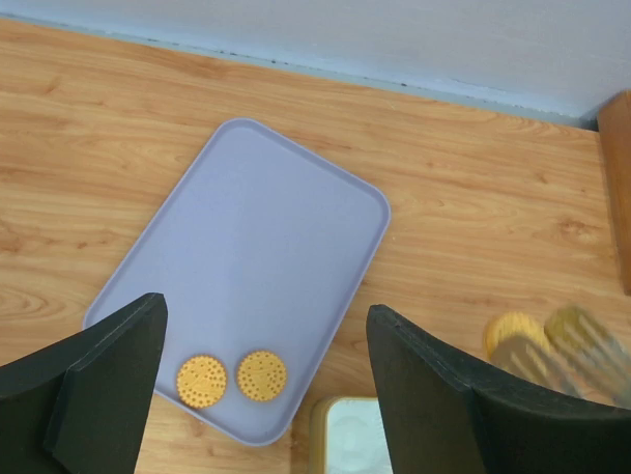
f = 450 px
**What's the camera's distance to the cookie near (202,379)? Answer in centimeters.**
42.1 cm

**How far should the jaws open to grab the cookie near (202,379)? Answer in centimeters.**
4.6 cm

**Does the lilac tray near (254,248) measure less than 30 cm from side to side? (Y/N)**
Y

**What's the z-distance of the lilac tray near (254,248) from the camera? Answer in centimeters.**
47.8 cm

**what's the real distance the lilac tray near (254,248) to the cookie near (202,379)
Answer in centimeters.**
14.4 cm

